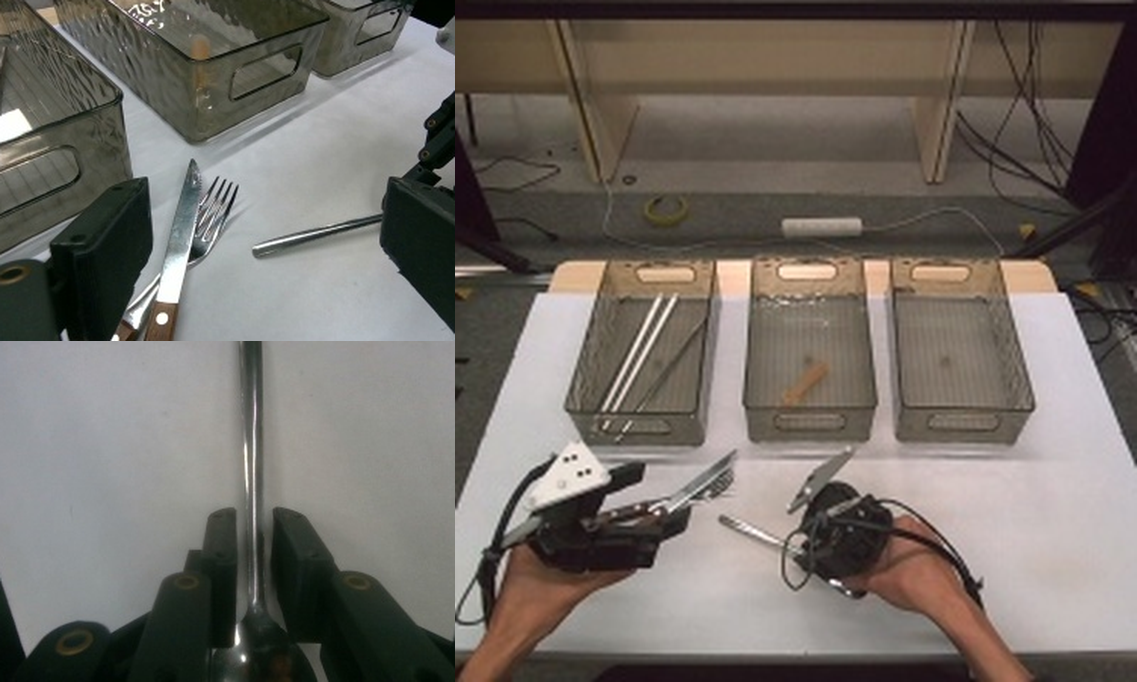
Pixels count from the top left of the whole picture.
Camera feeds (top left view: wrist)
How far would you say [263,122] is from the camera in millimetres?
300

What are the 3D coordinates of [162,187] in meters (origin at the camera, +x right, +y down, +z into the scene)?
(-0.047, 0.013, 0.240)

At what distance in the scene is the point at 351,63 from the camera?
373 mm

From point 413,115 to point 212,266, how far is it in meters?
0.267

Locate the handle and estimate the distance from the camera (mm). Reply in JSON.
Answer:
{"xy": [315, 236], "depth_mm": 216}

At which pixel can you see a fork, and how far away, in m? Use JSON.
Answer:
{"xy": [206, 219], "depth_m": 0.225}

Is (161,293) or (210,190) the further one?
(210,190)

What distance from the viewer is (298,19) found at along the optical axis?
1.018 ft

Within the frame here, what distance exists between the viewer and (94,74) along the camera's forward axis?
0.668 feet

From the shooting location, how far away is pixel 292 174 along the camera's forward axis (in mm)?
260

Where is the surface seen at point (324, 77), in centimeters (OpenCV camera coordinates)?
(10.9, -10.4, 36.4)

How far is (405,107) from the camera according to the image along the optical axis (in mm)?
338

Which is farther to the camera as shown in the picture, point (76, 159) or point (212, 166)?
point (212, 166)

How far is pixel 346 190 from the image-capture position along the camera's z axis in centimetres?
25.3

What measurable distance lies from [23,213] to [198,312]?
0.368 ft

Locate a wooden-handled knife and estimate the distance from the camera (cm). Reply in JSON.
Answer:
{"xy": [176, 257], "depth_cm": 19.8}

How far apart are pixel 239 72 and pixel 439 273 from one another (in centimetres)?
29.9

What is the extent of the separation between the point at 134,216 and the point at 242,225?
0.146 m

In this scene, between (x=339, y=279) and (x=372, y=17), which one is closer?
(x=339, y=279)

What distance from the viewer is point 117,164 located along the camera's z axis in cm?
21.2
